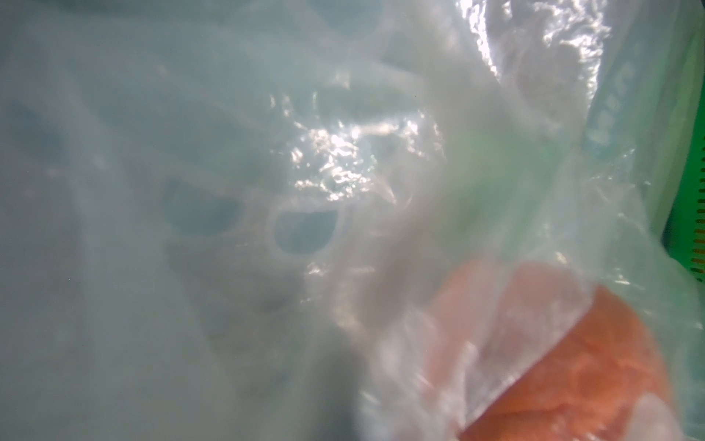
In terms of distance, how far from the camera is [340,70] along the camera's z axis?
66 millimetres

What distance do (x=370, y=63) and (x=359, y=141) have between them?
0.021 metres

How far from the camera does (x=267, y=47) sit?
6.0 centimetres

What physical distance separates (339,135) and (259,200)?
0.088ft

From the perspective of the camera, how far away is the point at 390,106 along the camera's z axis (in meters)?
0.070

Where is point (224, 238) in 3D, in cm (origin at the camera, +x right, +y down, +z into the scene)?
(-3.4, 0.4, 6.6)

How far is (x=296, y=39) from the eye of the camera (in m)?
0.061

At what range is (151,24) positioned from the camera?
0.183 feet

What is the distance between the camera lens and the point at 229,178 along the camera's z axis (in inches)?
2.45

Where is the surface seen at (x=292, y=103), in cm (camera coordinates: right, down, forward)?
(-1.4, -2.8, 6.3)

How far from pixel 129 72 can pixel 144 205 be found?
1.13 inches

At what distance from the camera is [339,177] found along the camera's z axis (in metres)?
0.068

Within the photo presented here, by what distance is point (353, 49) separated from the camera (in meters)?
0.066
